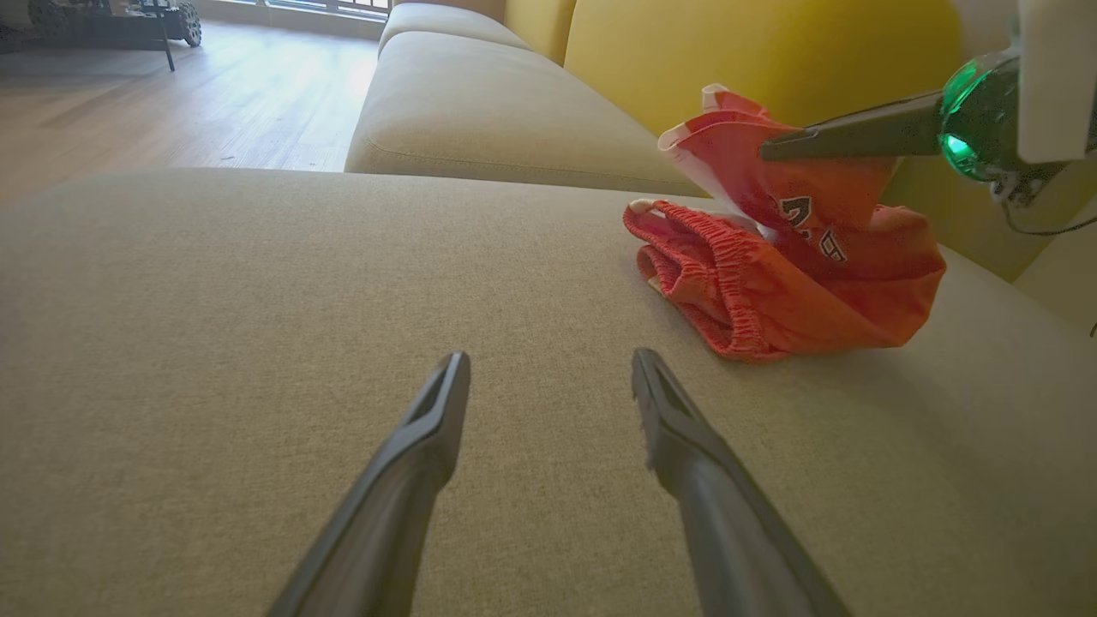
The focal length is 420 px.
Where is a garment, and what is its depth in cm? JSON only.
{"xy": [789, 273], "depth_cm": 23.4}
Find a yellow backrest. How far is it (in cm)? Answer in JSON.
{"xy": [755, 52], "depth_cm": 65.1}
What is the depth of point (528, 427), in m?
0.19
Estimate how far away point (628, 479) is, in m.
0.18
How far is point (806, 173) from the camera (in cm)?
23.6
